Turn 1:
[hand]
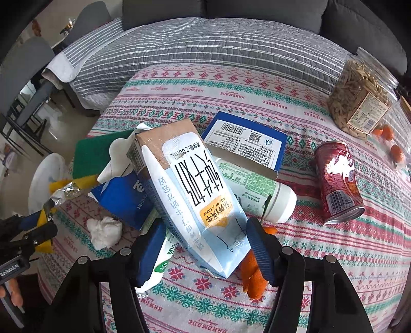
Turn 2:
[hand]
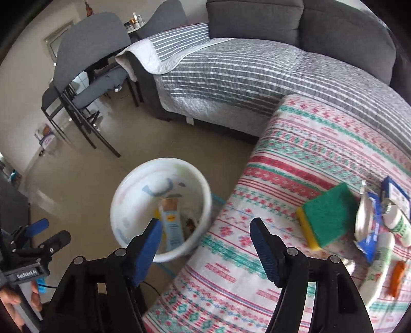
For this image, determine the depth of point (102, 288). approximately 17.3 inches
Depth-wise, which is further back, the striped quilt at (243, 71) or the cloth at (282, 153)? the striped quilt
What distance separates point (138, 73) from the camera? approximately 24.7 inches
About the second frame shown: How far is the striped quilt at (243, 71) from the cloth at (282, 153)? approximately 12.2 inches
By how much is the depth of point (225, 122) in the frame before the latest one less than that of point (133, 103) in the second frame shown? 40.6 inches
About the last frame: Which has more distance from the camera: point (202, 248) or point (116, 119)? point (116, 119)
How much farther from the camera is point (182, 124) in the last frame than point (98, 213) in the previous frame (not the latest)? 26.7 inches
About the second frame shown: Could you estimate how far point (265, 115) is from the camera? approximately 17.5 inches
